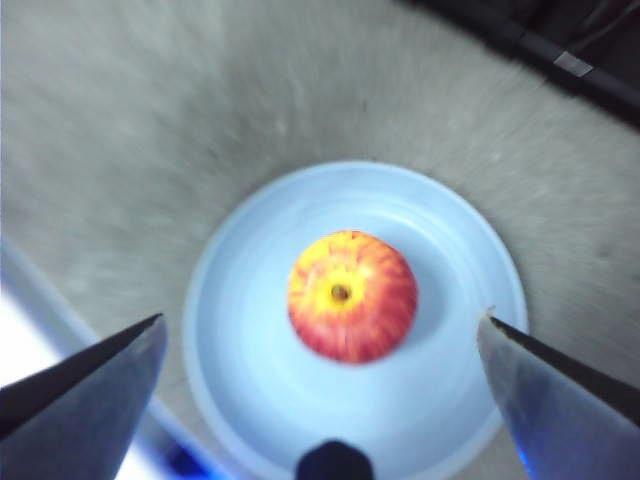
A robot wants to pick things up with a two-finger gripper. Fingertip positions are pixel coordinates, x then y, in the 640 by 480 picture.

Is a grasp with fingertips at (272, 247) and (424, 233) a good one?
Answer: No

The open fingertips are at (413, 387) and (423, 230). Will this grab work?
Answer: No

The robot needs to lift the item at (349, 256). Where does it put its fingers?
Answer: [[277, 338], [429, 267]]

